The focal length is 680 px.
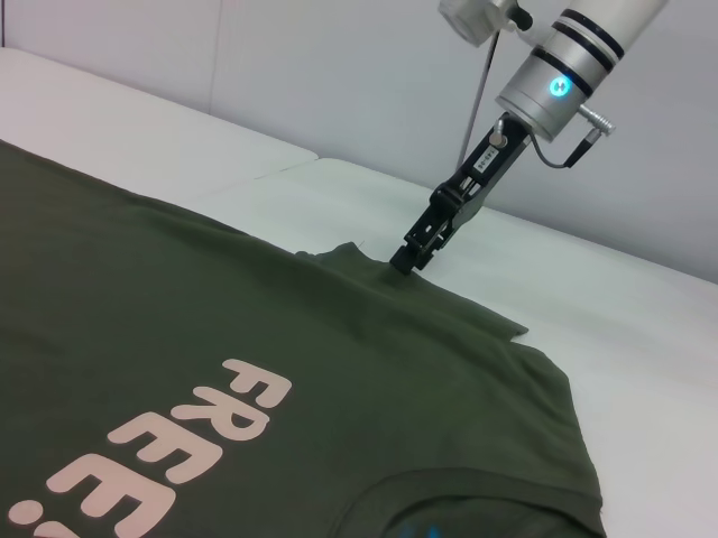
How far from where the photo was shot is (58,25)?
3.358 ft

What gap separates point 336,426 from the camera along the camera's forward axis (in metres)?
0.39

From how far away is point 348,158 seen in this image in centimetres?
90.6

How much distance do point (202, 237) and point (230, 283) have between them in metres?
0.07

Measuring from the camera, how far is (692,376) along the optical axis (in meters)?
0.54

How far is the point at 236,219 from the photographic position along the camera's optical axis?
2.104ft

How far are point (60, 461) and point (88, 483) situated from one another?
0.02m

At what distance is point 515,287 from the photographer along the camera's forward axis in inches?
24.88

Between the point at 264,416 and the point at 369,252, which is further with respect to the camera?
the point at 369,252

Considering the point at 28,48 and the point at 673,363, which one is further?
the point at 28,48

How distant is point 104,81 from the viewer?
1.01m

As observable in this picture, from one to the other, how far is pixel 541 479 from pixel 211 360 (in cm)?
20.4

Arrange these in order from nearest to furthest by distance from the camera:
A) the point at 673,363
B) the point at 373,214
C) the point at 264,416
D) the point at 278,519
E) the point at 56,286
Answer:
1. the point at 278,519
2. the point at 264,416
3. the point at 56,286
4. the point at 673,363
5. the point at 373,214

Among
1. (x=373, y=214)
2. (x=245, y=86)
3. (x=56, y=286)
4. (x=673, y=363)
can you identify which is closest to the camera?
(x=56, y=286)

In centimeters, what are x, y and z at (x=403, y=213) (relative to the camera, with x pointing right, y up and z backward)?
(5.8, 6.7, -76.1)

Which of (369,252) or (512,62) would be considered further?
(512,62)

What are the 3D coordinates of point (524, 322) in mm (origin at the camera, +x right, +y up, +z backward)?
(143, -41, -567)

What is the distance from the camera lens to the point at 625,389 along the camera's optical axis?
499 mm

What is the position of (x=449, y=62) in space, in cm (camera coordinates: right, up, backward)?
(11.6, 25.0, -81.1)

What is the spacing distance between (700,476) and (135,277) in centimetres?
39.4

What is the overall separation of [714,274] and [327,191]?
1.462ft

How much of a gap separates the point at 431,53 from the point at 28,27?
25.12 inches

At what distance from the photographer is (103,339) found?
16.45 inches
